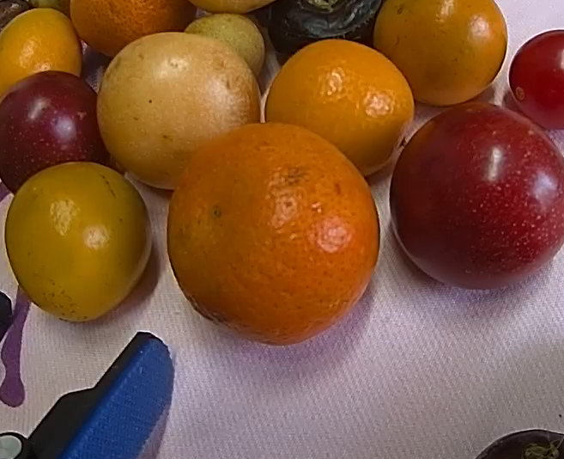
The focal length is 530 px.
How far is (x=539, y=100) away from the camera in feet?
0.423

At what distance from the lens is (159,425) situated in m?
0.116

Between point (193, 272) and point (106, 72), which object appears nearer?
point (193, 272)

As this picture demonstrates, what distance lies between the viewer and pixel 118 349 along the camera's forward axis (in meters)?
0.128

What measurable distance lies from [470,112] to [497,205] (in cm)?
2.2

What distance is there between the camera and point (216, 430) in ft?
0.371

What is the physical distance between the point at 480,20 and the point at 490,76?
0.017m

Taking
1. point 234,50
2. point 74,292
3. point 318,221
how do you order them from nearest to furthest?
point 318,221
point 74,292
point 234,50

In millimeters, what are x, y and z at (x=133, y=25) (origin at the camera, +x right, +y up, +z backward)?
(-51, 65, -160)

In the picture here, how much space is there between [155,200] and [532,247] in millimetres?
101

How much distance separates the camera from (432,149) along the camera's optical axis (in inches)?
4.09

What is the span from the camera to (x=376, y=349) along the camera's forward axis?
0.382 feet

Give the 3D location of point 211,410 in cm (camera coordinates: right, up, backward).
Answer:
(-1.7, -4.1, -11.6)

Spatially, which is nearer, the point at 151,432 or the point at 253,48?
the point at 151,432

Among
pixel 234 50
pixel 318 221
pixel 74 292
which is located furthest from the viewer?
pixel 234 50

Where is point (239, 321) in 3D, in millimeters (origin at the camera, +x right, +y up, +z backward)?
(-8, -17, -100)

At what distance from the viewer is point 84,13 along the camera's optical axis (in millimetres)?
161

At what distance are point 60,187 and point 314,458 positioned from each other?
0.081 m

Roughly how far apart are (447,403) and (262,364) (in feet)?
0.139

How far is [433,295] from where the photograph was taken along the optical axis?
0.121m

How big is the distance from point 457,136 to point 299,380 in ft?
0.208

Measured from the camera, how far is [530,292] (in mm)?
114
